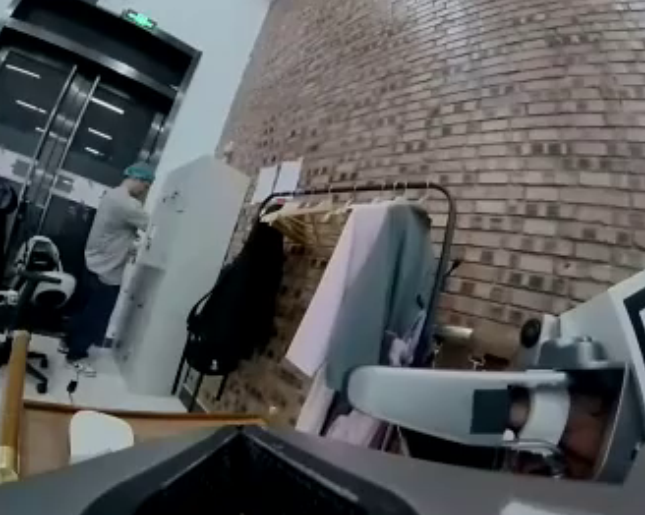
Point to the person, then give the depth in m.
(124, 234), 1.74 metres
